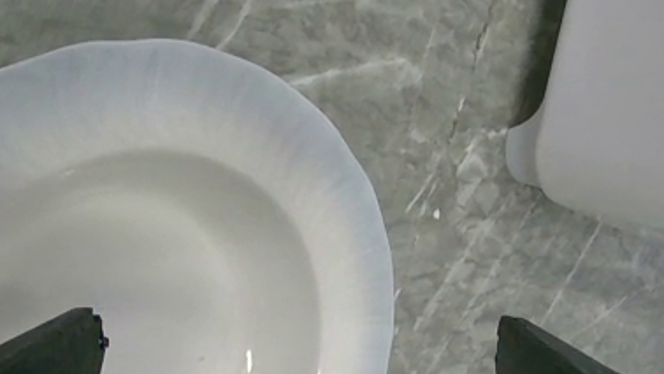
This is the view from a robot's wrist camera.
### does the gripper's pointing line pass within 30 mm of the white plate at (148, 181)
no

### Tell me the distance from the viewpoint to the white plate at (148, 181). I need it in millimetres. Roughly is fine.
229 mm

